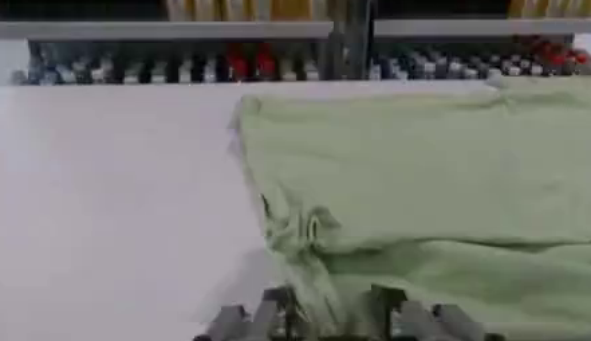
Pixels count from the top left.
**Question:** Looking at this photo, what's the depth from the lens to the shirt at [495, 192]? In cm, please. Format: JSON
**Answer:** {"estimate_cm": 33.1}

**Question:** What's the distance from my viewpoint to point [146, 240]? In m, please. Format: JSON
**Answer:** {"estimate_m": 0.274}

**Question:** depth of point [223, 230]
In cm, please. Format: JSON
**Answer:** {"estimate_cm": 28.5}

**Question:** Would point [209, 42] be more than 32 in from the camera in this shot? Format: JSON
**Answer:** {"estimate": true}

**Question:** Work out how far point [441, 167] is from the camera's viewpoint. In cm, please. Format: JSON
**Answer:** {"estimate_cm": 36.3}

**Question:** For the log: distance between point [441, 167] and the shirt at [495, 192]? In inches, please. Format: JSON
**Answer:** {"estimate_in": 1.9}

